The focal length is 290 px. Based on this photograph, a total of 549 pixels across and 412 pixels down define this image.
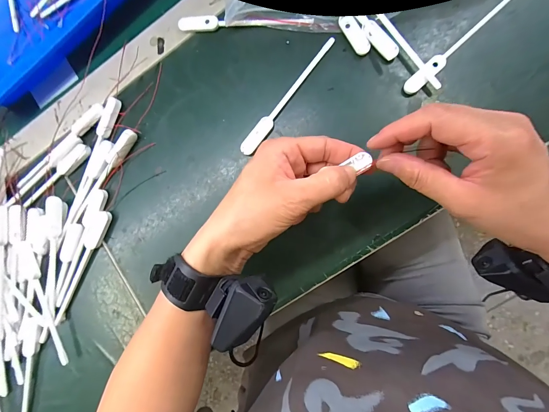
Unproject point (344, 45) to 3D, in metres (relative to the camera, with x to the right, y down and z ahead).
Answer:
(0.071, -0.163, 0.290)

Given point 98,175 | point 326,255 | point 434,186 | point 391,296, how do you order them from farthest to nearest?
point 391,296 > point 98,175 > point 326,255 > point 434,186

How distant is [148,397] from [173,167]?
0.717ft

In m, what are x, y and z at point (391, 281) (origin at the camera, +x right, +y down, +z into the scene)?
(0.176, 0.113, 0.430)

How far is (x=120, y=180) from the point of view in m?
0.33

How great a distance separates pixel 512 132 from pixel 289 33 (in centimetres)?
22.7

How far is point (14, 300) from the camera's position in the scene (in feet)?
1.08

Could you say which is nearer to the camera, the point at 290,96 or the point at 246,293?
the point at 246,293

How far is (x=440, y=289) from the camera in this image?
423mm

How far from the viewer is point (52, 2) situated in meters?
0.33

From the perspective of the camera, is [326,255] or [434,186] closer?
[434,186]

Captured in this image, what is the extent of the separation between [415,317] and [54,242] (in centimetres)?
42.1

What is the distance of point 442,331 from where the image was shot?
307mm

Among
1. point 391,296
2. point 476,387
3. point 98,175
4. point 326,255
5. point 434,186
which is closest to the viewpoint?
point 434,186

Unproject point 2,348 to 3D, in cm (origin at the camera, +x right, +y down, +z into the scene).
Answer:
(-31.8, 16.6, 33.3)

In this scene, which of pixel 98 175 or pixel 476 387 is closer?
pixel 476 387

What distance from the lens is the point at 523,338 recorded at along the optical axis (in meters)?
0.90

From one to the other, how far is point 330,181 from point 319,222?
0.10m

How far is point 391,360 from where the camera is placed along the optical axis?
0.849ft

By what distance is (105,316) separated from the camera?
1.092 feet

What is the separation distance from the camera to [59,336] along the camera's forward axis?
1.054 ft

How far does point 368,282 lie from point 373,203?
0.699 feet

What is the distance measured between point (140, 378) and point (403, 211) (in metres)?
0.28
